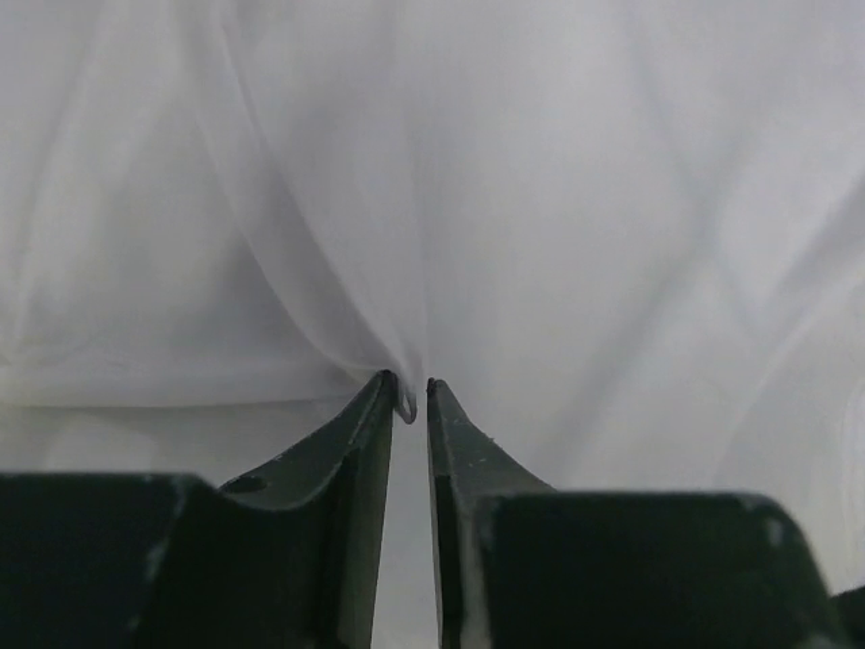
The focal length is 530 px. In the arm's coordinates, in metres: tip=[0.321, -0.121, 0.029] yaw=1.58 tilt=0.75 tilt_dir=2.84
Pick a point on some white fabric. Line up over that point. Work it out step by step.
White fabric: at (584, 212)
Going straight down, the gripper lands at: (397, 376)
Offset right in the image ≈ 0.065 m
Offset up in the image ≈ 0.051 m
Image right, in the arm's axes = (cos(yaw), sin(yaw)) = (cos(1.58), sin(1.58)) = (-0.009, 1.000)
Image up, in the arm's axes = (-sin(yaw), cos(yaw)) = (-1.000, -0.009)
Move = offset right · image right + offset up · image up = 0.065 · (-0.009, 1.000) + 0.051 · (-1.000, -0.009) = (-0.052, 0.065) m
Target = tip + move = (0.321, -0.121) + (-0.052, 0.065) = (0.269, -0.056) m
Length of the move = √((-0.052)² + 0.065²) = 0.083 m
Already lined up (within 0.02 m)? 0.083 ≥ 0.02, so no
